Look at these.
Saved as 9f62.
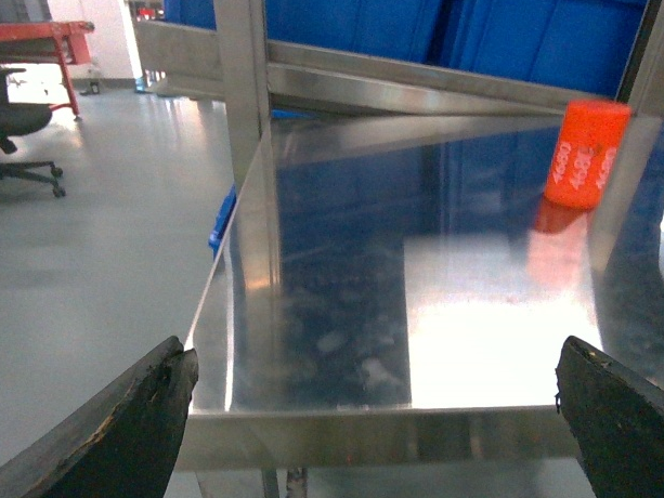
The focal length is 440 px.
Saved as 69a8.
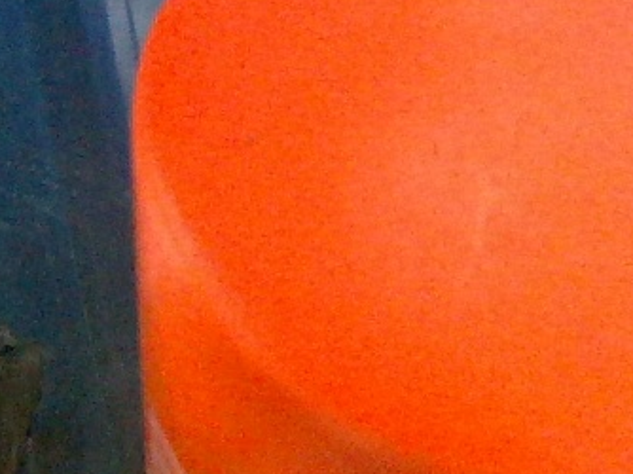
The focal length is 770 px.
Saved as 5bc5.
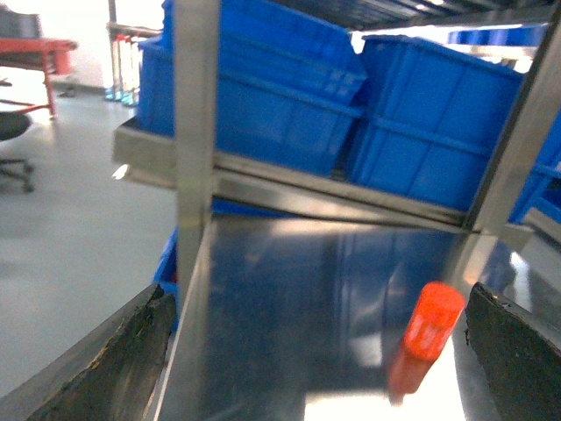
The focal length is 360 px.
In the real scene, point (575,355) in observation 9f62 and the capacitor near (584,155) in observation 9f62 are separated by 33.0 cm, point to point.
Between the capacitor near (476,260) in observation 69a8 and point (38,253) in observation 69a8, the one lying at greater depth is point (38,253) in observation 69a8.
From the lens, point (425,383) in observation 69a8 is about 4.3 cm away.
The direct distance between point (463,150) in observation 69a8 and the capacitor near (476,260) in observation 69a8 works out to 0.8 cm.
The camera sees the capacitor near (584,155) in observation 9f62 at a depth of 36.2 cm.
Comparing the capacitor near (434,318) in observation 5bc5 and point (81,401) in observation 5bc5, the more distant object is the capacitor near (434,318) in observation 5bc5.
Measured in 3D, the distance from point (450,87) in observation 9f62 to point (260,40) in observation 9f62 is 30.9 cm.
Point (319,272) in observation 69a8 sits 4.5 cm from the camera.
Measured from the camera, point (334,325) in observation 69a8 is 4.4 cm away.
